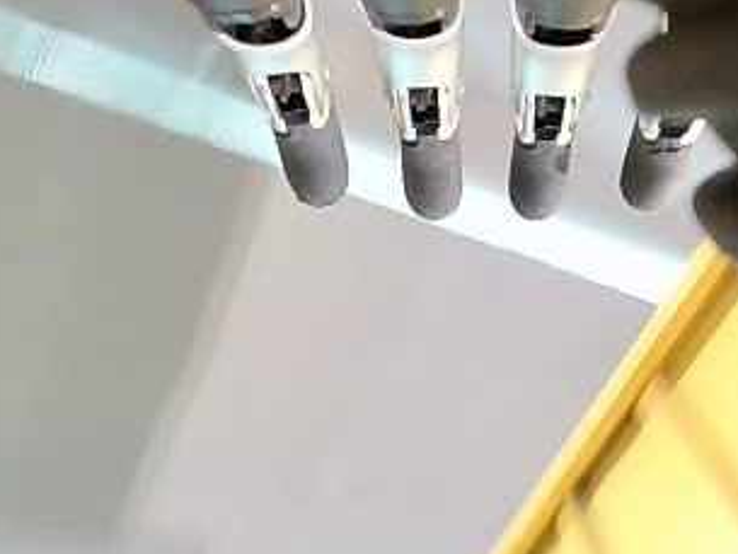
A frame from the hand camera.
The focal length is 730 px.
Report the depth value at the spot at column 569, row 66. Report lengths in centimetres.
13.5 centimetres.
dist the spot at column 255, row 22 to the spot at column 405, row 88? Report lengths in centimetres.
4.2 centimetres.
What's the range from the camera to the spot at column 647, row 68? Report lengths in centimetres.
6.8 centimetres.
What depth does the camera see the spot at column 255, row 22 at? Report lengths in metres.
0.128 metres.
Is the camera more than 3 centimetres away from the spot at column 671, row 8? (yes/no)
Yes.
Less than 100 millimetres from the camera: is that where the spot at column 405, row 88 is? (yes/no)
No.
